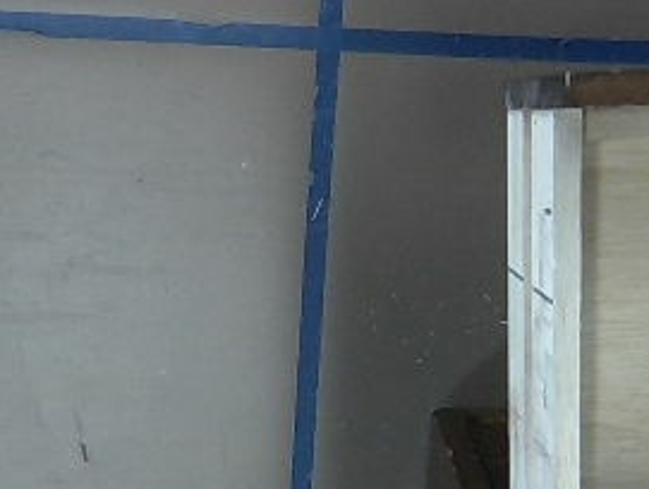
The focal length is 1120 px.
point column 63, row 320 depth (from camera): 49.8 cm
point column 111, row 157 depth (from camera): 48.4 cm
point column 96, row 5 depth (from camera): 47.0 cm
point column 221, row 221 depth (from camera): 49.2 cm
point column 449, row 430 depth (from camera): 49.1 cm
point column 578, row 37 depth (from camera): 48.2 cm
